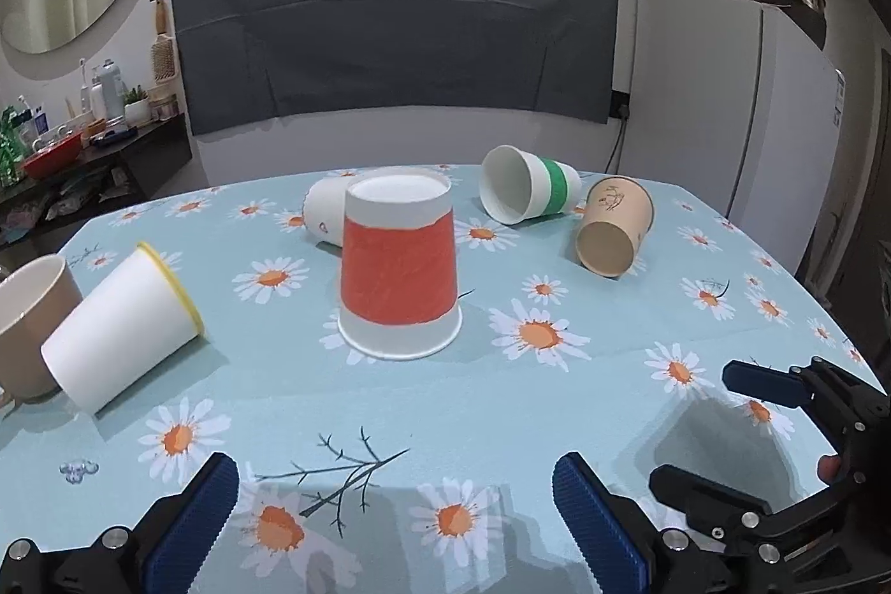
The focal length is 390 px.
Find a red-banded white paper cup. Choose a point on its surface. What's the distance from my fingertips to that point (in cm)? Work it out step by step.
Where the fingertips would meet: pixel (392, 448), depth: about 13.1 cm
Red-banded white paper cup: pixel (399, 309), depth: about 20.2 cm
Forward = object depth - fingertip depth = 20.2 - 13.1 = 7.1 cm
Right of the fingertips: about 0.4 cm
Down from the fingertips: about -5.4 cm
Straight-line distance = sqrt(forward^2 + right^2 + down^2) = sqrt(7.1^2 + 0.4^2 + (-5.4)^2) = 8.9 cm
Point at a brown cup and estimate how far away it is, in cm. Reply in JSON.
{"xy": [619, 208], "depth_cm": 26.3}
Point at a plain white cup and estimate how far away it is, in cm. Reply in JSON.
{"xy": [137, 318], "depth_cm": 17.9}
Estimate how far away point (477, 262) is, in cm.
29.7
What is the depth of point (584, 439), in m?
0.177
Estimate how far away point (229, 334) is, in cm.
23.8
